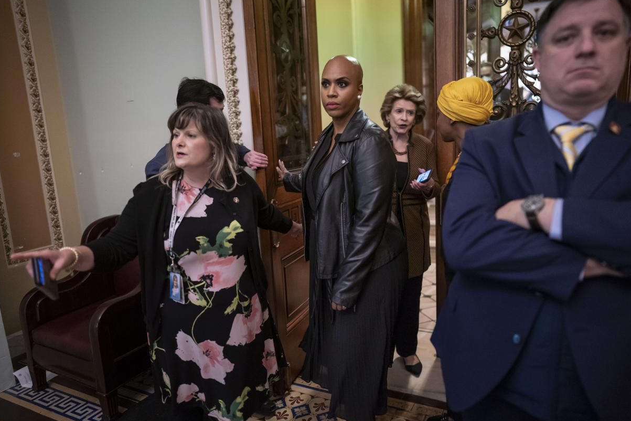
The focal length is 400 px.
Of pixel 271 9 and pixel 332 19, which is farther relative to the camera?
pixel 332 19

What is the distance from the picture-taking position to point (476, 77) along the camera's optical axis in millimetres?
1927

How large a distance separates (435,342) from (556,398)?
338mm

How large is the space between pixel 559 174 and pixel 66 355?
8.96 feet

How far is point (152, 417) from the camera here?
2.34m

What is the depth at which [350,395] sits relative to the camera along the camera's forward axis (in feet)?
5.75

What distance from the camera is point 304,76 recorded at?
2677 mm

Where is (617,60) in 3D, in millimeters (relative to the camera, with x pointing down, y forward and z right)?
(-338, 917, 683)

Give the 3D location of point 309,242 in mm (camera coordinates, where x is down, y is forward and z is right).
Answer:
(152, 1934, -30)

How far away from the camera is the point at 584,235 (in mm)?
856

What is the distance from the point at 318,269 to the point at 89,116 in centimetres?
278

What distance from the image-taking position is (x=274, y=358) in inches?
73.2

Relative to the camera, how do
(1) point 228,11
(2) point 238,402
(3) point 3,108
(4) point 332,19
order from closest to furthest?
(2) point 238,402, (1) point 228,11, (3) point 3,108, (4) point 332,19

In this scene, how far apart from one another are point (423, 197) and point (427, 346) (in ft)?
4.03

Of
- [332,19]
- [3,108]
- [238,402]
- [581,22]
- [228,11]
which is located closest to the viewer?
[581,22]

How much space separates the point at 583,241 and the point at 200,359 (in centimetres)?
143

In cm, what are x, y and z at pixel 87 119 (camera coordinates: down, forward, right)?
(-78, 345, -196)

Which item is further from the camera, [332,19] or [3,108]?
[332,19]

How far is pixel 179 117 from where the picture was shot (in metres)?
1.64

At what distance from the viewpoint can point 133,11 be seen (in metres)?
3.00

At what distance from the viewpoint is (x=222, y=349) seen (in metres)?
1.66

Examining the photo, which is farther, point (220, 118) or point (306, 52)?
point (306, 52)

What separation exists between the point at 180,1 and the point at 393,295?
2.49 m
